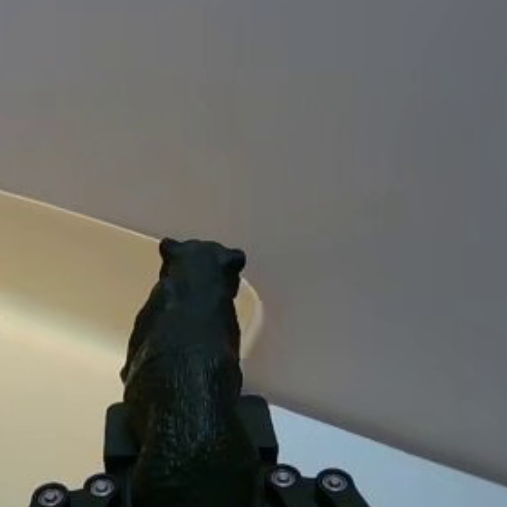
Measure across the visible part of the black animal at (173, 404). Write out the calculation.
True size ≈ 2.3 cm
Edges: (127, 407), (236, 400)
Size in pixels = √((236 − 127)² + (407 − 400)²) = 109 px
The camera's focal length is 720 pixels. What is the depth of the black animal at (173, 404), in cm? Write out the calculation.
Depth = focal length × true size / size in pixels = 720 × 2.3 / 109 = 15.2 cm
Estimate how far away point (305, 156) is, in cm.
34.8
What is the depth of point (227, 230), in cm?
38.4
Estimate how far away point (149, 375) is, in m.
0.154
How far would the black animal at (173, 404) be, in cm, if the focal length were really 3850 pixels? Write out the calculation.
Depth = focal length × true size / size in pixels = 3850 × 2.3 / 109 = 81.2 cm
